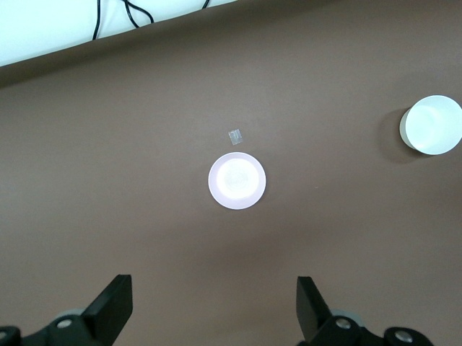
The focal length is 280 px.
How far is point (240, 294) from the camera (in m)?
0.638
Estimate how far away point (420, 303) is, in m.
0.624
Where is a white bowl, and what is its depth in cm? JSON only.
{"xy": [432, 125], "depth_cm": 59.2}
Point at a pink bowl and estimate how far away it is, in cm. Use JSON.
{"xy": [237, 179], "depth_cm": 62.1}
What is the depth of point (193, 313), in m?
0.645
